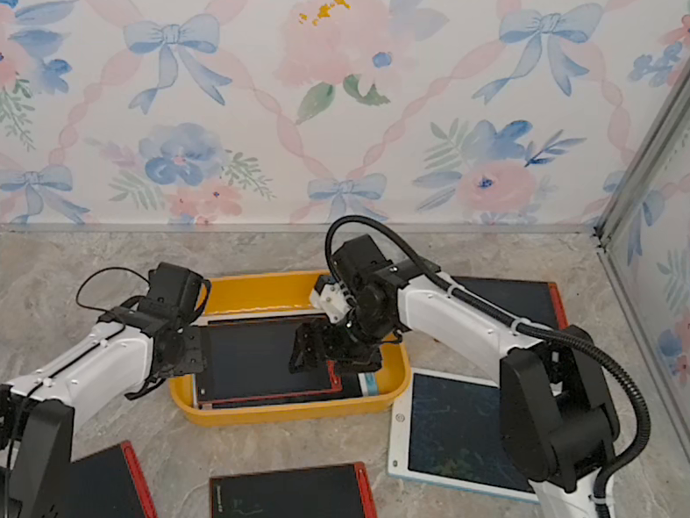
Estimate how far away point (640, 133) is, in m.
1.111
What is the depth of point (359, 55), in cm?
100.4
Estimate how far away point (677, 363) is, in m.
1.081
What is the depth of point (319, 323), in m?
0.921
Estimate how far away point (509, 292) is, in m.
1.138
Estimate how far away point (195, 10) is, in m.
0.950
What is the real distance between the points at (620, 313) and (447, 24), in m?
0.570
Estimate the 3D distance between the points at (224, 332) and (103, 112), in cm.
41.1
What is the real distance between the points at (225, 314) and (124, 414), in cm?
24.0
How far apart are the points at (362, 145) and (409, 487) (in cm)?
56.9
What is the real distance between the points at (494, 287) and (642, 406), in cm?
64.6
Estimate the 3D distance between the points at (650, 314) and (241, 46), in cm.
83.3
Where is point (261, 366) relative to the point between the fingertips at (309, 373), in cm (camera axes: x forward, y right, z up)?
3.4, -7.3, 0.7
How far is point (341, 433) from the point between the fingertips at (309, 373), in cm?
10.0
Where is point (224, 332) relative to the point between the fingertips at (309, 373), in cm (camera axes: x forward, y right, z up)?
8.5, -13.4, 5.8
